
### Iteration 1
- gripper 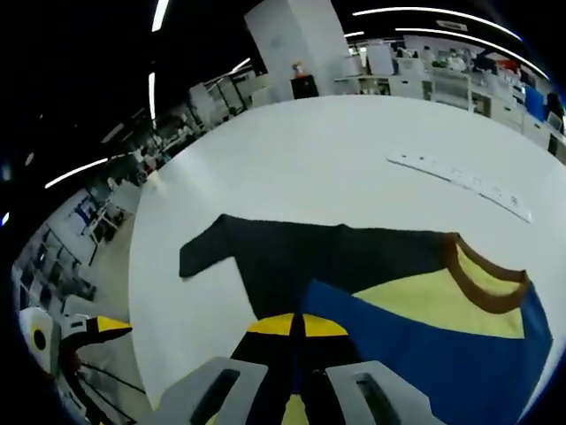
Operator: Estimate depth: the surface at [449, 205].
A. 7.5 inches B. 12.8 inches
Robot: A
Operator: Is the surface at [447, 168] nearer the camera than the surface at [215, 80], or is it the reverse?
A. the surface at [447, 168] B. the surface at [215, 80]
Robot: A
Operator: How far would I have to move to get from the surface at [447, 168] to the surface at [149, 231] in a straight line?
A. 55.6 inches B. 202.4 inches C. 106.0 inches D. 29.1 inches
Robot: D
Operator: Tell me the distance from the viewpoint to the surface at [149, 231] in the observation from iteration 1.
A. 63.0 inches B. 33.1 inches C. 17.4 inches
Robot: C
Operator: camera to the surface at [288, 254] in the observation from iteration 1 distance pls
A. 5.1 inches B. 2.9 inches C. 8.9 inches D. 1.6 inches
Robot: C

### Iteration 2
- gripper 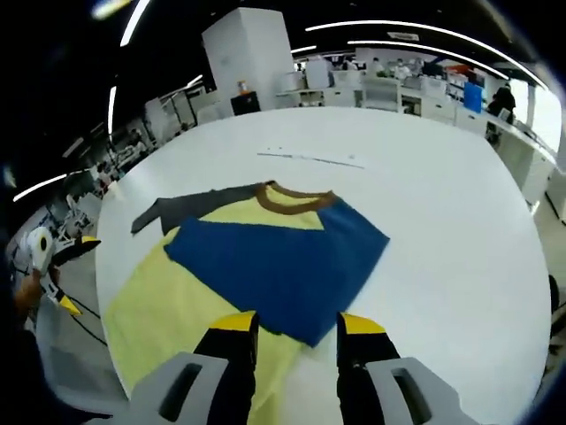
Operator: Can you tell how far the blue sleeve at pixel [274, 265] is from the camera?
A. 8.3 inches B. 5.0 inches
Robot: A
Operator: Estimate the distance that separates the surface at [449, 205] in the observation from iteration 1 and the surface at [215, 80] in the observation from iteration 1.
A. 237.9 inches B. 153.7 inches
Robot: A
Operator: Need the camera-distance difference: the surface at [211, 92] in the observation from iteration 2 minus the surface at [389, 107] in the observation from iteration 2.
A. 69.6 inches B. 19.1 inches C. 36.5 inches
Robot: C
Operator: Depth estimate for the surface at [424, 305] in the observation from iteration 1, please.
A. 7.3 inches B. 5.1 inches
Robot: B
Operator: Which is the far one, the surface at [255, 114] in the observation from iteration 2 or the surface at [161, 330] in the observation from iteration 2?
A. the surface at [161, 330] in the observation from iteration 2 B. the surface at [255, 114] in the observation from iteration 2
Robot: B
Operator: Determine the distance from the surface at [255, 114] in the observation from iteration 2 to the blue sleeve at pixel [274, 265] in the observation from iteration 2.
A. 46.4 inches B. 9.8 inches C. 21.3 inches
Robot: A
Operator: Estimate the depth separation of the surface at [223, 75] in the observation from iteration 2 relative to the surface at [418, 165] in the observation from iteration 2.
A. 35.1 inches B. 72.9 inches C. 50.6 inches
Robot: B
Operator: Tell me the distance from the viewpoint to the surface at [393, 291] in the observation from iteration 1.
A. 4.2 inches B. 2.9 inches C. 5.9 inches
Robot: C
